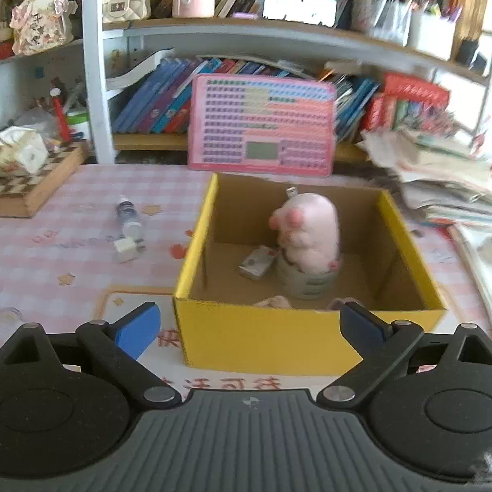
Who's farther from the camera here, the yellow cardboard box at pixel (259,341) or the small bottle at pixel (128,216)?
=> the small bottle
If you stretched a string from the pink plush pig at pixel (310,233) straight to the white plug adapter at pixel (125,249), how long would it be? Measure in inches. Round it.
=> around 10 in
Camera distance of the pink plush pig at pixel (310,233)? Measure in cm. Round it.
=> around 35 cm
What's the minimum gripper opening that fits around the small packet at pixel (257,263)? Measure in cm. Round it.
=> around 4 cm
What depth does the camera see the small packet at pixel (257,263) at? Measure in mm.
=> around 421 mm
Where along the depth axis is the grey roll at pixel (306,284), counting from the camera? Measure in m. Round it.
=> around 0.38 m
